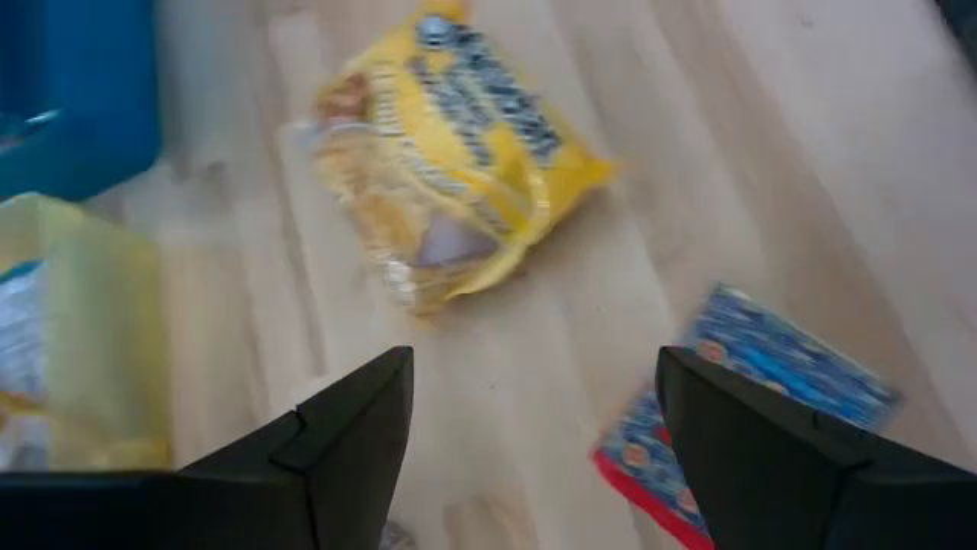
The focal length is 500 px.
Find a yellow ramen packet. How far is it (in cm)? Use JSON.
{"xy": [451, 145], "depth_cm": 22.3}
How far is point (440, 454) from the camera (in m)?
0.24
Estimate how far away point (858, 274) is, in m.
0.20
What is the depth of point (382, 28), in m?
0.29
